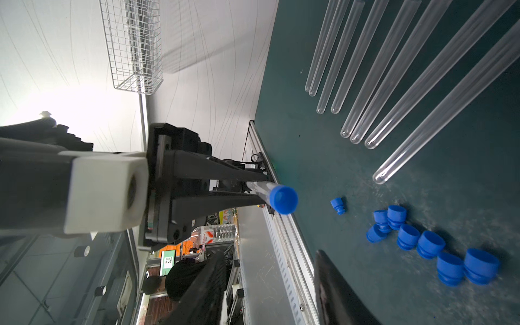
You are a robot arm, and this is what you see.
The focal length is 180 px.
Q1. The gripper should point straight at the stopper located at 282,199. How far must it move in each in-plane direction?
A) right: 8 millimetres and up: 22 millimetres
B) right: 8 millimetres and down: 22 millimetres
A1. A)

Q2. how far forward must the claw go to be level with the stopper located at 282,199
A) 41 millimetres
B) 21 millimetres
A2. B)

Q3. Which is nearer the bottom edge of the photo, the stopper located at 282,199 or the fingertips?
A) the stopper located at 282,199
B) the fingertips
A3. B)

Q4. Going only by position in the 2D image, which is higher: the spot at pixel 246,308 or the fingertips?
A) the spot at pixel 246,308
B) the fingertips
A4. B)

